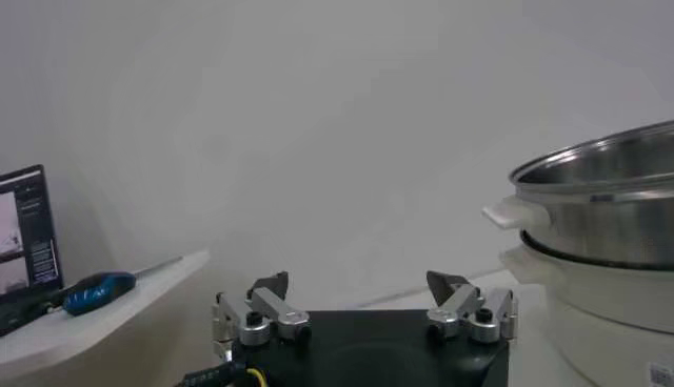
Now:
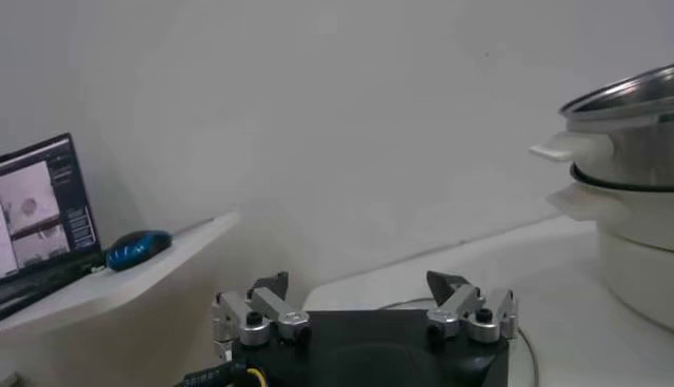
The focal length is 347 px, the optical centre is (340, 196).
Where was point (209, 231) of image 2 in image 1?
[175, 273]
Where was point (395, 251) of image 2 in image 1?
[364, 295]
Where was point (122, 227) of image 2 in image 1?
[88, 262]
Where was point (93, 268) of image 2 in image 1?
[50, 309]
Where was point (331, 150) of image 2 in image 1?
[304, 194]
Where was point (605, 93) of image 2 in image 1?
[549, 159]
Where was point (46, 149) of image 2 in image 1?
[16, 180]
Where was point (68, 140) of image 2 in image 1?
[40, 172]
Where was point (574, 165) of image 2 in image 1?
[523, 230]
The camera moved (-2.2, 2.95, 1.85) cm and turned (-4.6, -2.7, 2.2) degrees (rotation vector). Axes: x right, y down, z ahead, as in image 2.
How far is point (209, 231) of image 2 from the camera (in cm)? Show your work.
Same point in image 1: (175, 273)
Lens distortion: small
Without the rotation = (175, 273) rotated by (4.6, 2.7, -2.2) degrees = (199, 249)
Shift in y = 249 - 231 = 18 px
Pixels from centre = 249 - 196 = 53 px
Depth = (focal length * move down - pixels from centre * move ahead) / shift = (347 * 2.95 - 53 * 1.85) / 18 = (1023.65 - 98.05) / 18 = 925.6 / 18 = 51.4 cm
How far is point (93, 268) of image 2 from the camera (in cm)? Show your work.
Same point in image 1: (50, 309)
Lens distortion: small
Without the rotation = (50, 309) rotated by (4.6, 2.7, -2.2) degrees = (87, 285)
Shift in y = 285 - 268 = 17 px
Pixels from centre = 285 - 196 = 89 px
Depth = (focal length * move down - pixels from centre * move ahead) / shift = (347 * 2.95 - 89 * 1.85) / 17 = (1023.65 - 164.65) / 17 = 859 / 17 = 50.5 cm
